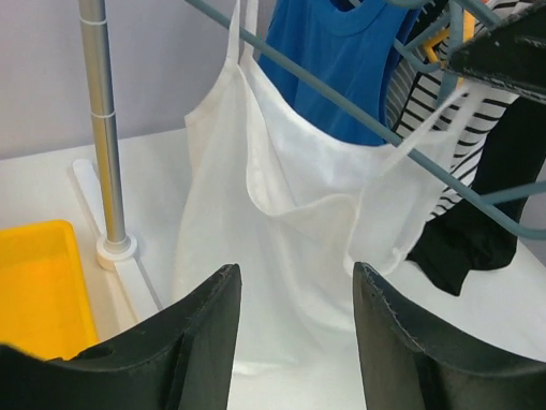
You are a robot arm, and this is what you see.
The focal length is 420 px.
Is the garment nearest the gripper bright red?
No, the garment nearest the gripper is white.
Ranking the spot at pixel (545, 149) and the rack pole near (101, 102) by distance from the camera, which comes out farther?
The spot at pixel (545, 149).
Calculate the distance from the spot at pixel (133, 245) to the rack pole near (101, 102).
Roughly 247mm.
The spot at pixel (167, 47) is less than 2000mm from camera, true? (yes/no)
Yes.
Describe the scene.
Dark gripper fingers reach toward a white sleeveless garment hanging from a rack. Blue, striped and black clothing hangs behind it, and a yellow container sits at the left. The rack has a metal upright and grey-blue bars.
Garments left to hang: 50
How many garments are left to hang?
50 garments
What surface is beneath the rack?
The rack stands over a plain white surface with a grey wall behind it.
